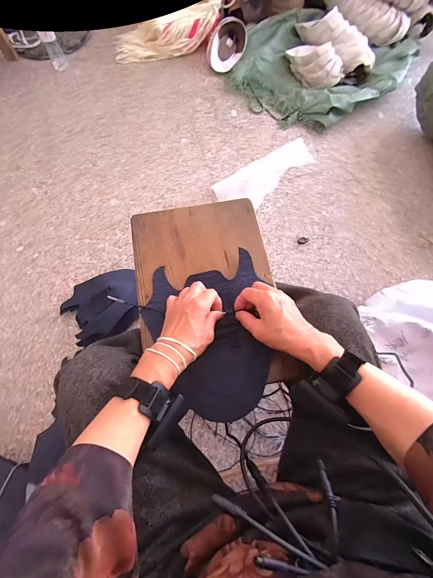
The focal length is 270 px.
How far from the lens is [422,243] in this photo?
0.95 meters

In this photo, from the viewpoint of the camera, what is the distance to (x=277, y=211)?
0.98 metres

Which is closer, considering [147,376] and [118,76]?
[147,376]

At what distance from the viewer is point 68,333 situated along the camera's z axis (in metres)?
0.82

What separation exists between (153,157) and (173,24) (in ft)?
2.10

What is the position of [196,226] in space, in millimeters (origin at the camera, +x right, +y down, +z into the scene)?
(-36, -114, 494)

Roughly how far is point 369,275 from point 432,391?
36.7cm

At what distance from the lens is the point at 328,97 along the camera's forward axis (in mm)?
1089

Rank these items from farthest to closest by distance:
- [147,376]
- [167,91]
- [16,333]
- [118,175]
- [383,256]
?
[167,91], [118,175], [383,256], [16,333], [147,376]

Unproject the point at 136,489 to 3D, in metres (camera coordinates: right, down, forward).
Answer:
(-0.097, 0.245, 0.332)

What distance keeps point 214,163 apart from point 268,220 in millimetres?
320

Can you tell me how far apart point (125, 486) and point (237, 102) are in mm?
1348

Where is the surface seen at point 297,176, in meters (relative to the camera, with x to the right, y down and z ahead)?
(0.309, -0.427, 1.036)

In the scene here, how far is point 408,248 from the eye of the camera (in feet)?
3.05

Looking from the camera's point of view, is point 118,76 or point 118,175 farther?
point 118,76

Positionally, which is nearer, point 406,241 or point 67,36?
point 406,241

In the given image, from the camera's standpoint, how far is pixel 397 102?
1169 mm

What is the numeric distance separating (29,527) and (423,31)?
6.598 ft

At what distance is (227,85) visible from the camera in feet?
3.95

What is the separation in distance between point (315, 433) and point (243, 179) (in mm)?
887

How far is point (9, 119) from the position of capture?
43.82 inches

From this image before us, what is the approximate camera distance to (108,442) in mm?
262

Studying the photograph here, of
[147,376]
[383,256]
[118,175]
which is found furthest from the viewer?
[118,175]
